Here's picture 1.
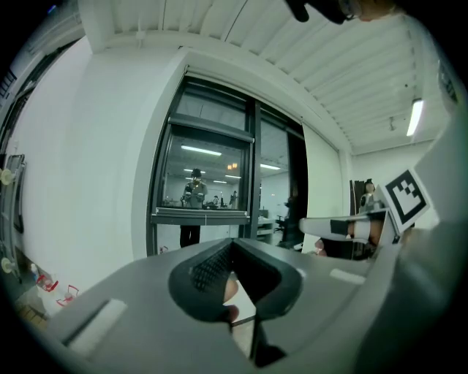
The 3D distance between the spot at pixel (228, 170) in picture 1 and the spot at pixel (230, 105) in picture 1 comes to 34.4 inches.
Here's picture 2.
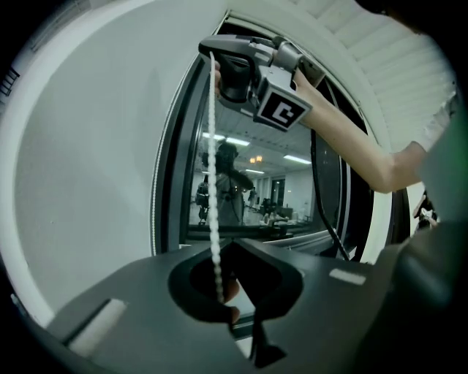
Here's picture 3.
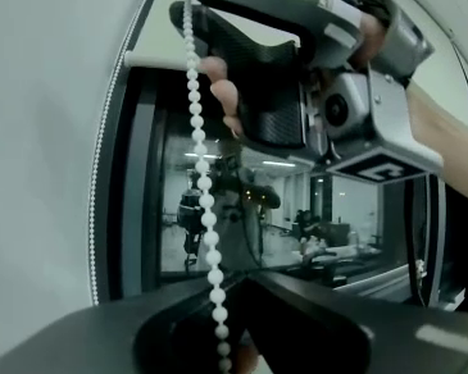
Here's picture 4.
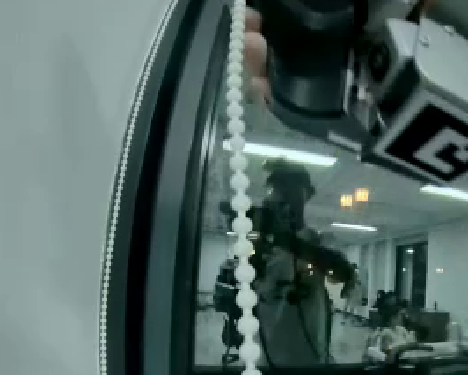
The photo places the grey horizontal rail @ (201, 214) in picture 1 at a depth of 31.5 inches.
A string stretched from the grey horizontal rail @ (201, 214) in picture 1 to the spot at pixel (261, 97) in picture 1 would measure 55.9 inches.
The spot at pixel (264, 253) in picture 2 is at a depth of 2.7 inches.
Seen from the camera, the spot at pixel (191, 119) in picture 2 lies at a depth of 10.4 inches.
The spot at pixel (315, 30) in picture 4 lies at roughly 5.3 inches from the camera.
